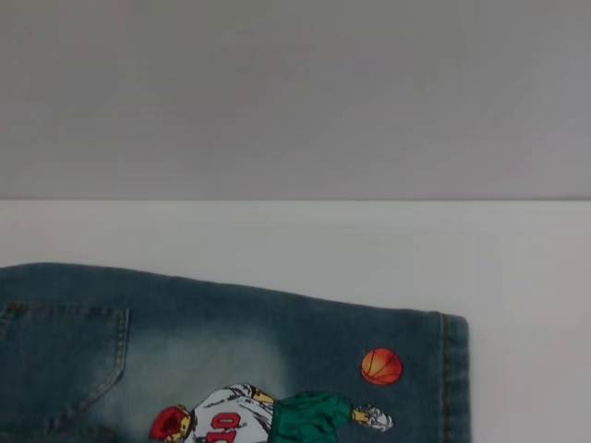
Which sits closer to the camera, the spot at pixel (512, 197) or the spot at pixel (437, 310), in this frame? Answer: The spot at pixel (437, 310)
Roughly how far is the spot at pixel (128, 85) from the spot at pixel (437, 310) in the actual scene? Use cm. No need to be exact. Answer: Roughly 30 centimetres
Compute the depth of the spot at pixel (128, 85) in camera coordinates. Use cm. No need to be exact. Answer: Roughly 46 centimetres
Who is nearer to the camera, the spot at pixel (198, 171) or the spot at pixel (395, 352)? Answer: The spot at pixel (395, 352)
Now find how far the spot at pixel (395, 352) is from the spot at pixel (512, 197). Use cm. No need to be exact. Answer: Roughly 19 centimetres
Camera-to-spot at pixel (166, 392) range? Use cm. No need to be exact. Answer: Roughly 40 centimetres
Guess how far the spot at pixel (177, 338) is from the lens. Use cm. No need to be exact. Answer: Roughly 43 centimetres
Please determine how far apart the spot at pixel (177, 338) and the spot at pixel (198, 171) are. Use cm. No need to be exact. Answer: Roughly 17 centimetres
